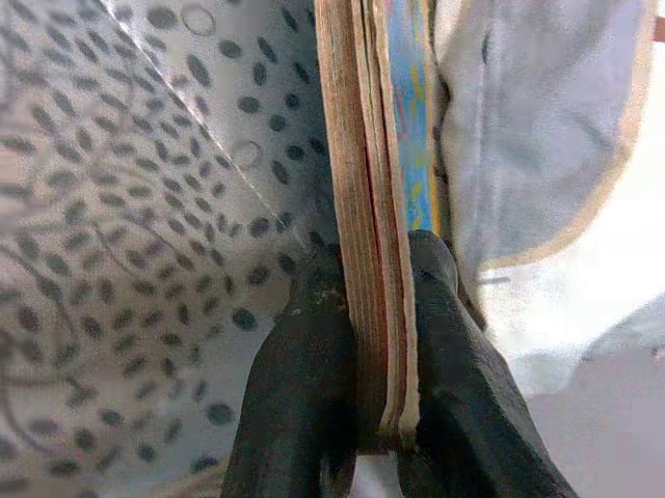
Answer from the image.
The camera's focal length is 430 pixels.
<question>Please report the distance between the lens and the spot at (524,153). Write numbers in words.</question>
<answer>Twenty-one centimetres.</answer>
<question>If I'm looking through this camera, how far away is the spot at (648,220)? Write numbers in words.</question>
<answer>Eighteen centimetres.</answer>
<question>how far away is the spot at (399,408) from the camera in this shot
Write numbers in words.</question>
<answer>Six centimetres.</answer>
<question>Tell me the distance from the viewpoint to the spot at (512,351). Write numbers in words.</question>
<answer>Twenty centimetres.</answer>
<question>dist the spot at (327,274) to the spot at (648,220)? Write numbers in words.</question>
<answer>Eighteen centimetres.</answer>
<question>How distant is the spot at (524,153) from the spot at (514,85)? Write numbers in words.</question>
<answer>Three centimetres.</answer>
<question>the depth at the spot at (514,85)? Write numbers in words.</question>
<answer>Twenty centimetres.</answer>
